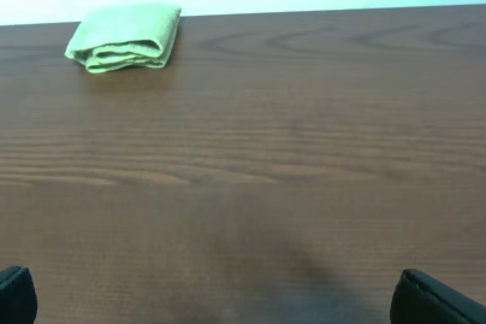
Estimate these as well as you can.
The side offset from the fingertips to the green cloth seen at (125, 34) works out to 0.100 m left.
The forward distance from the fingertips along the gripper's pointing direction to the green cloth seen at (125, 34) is 0.403 m.
